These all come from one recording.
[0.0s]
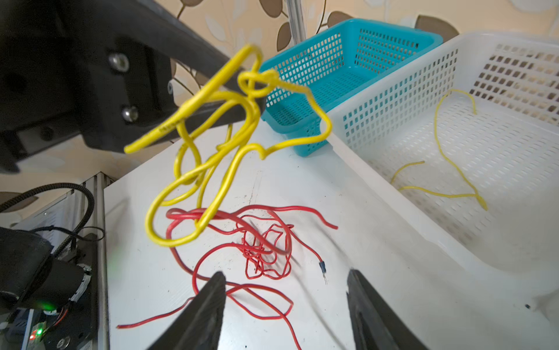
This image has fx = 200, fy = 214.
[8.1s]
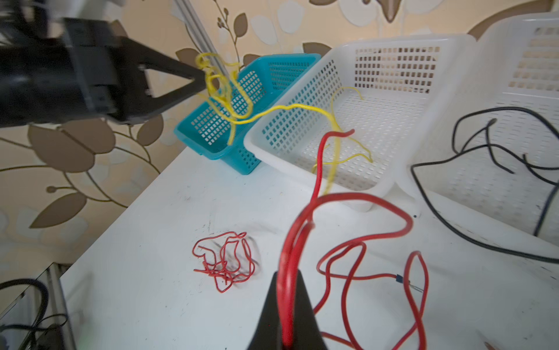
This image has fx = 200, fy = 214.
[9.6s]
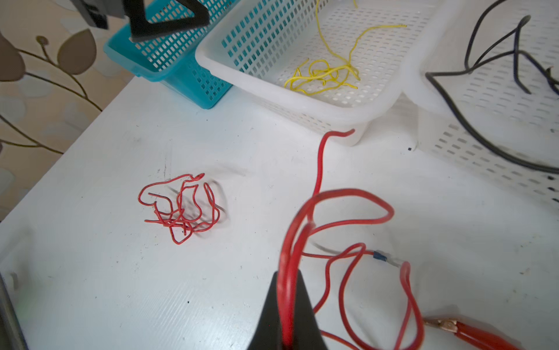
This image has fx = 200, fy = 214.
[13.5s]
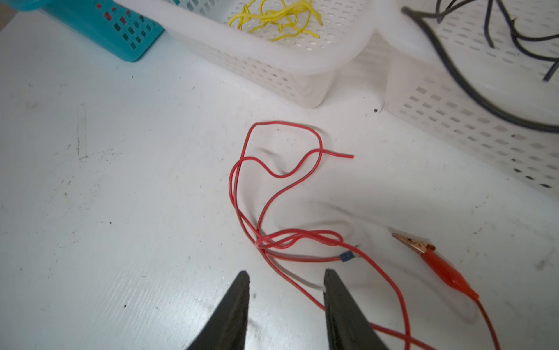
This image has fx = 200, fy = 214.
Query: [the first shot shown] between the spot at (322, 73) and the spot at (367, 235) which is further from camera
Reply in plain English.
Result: The spot at (322, 73) is further away.
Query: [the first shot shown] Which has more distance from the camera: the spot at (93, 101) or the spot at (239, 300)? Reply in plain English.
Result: The spot at (239, 300) is further.
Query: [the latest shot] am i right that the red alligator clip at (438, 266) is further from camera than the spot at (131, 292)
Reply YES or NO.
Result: NO
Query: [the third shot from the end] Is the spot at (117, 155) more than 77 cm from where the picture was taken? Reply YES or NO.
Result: NO
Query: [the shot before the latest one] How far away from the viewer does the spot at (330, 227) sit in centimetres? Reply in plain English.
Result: I'd estimate 22.0 cm.
